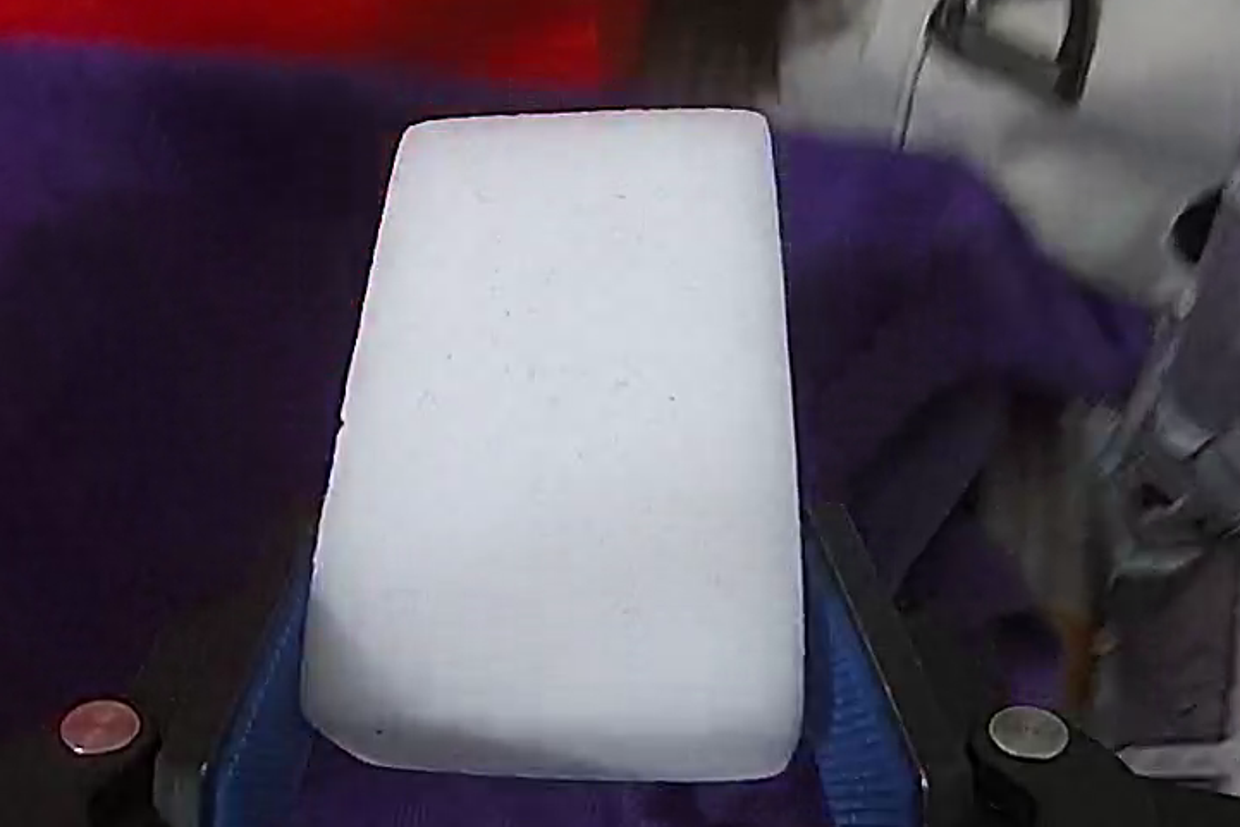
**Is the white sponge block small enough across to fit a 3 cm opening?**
no

